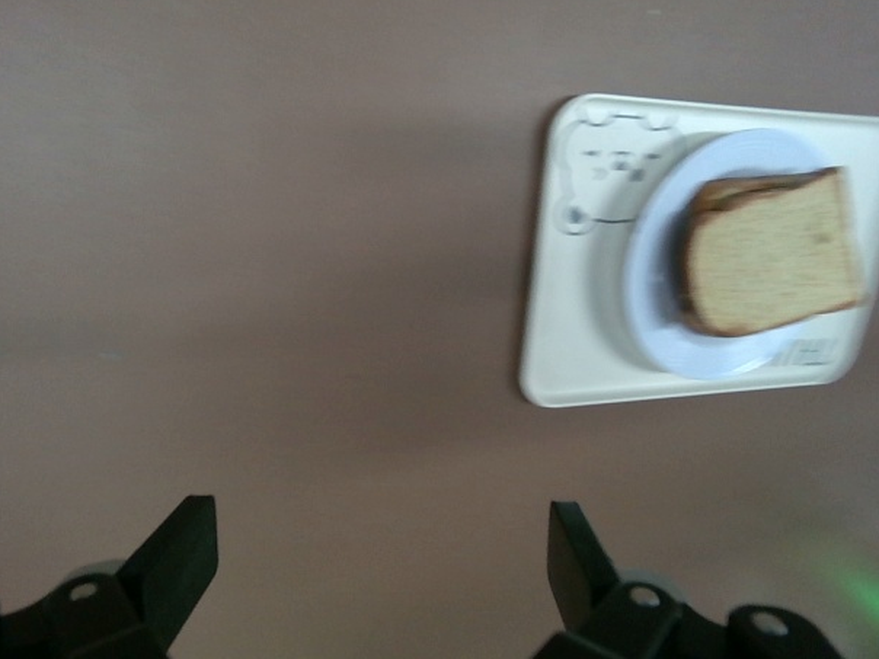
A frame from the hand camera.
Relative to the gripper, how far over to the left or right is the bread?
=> 28.7 cm right
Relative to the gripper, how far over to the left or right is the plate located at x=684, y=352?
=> 25.2 cm right
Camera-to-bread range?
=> 44.4 cm
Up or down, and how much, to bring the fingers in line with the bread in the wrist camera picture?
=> 8.9 cm up
